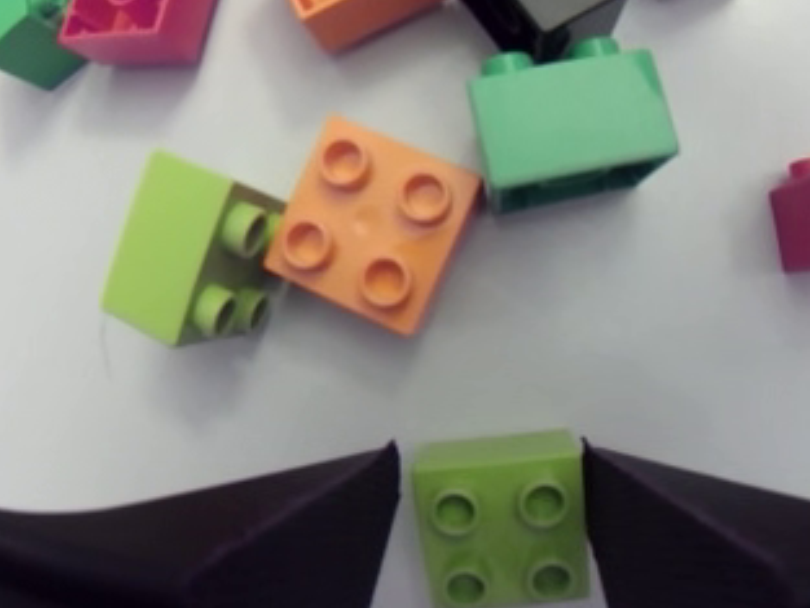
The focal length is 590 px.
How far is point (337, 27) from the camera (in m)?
0.107
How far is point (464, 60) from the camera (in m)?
0.120
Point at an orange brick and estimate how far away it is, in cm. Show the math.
Position in the image: (373, 226)
Endpoints: (334, 304), (409, 145)
Size in pixels = sqrt((409 - 334)^2 + (304 - 145)^2) = 176 px
True size ≈ 3.2 cm
Depth = focal length * true size / size in pixels = 590 * 3.2 / 176 = 10.7 cm
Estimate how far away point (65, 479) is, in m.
0.126
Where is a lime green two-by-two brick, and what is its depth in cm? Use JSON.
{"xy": [500, 513], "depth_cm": 9.9}
